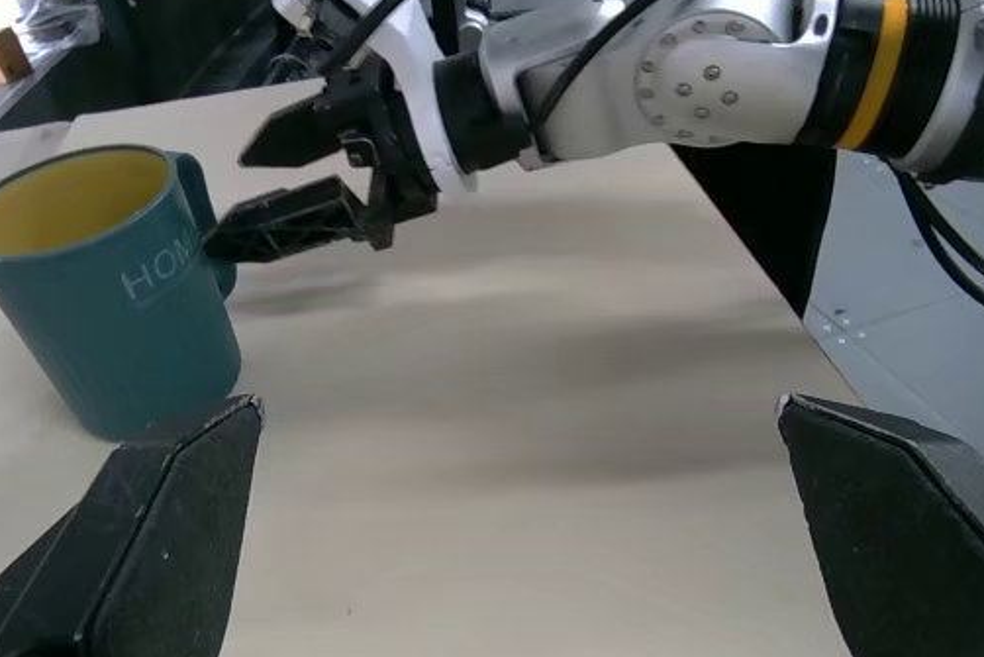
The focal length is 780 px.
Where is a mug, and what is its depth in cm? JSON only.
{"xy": [106, 312], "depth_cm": 27.7}
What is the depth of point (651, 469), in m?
0.276
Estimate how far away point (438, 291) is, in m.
0.370
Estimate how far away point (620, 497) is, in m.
0.268
